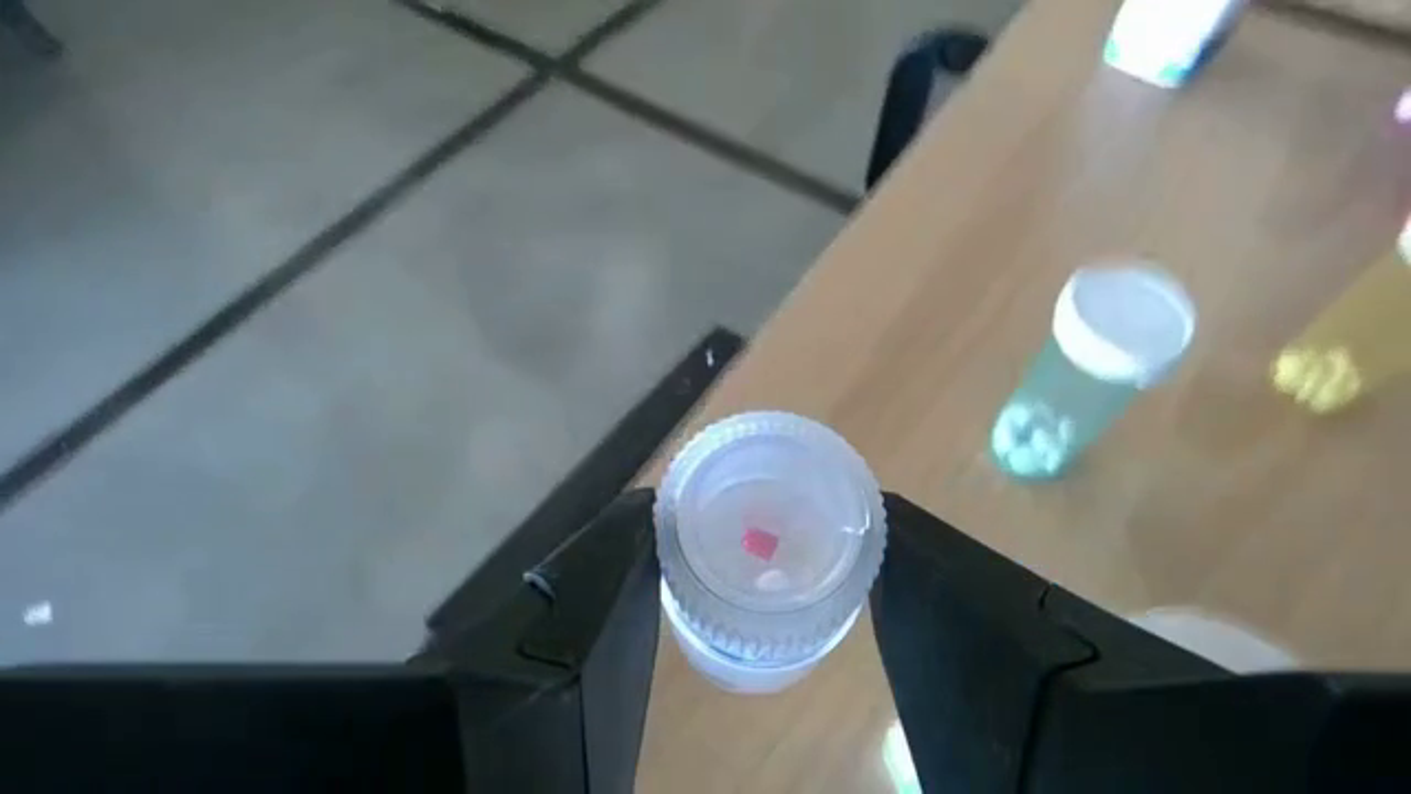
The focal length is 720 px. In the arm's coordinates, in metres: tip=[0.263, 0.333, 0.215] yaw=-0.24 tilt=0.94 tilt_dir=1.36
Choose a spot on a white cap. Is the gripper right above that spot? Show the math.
White cap: pixel (1125, 312)
Going straight down, the gripper lands at: (776, 527)
Offset right in the picture ≈ 0.077 m
Offset up in the picture ≈ 0.054 m
Picture right, in the arm's axes = (cos(yaw), sin(yaw)) = (cos(-0.24), sin(-0.24)) = (0.971, -0.238)
Picture up, in the arm's axes = (-sin(yaw), cos(yaw)) = (0.238, 0.971)
Move = offset right × picture right + offset up × picture up = 0.077 × (0.971, -0.238) + 0.054 × (0.238, 0.971) = (0.088, 0.034) m
Goal = tip + move = (0.263, 0.333) + (0.088, 0.034) = (0.351, 0.367) m
Distance to move = √(0.088² + 0.034²) = 0.094 m
Lined up (within 0.02 m)? 0.094 ≥ 0.02, so no
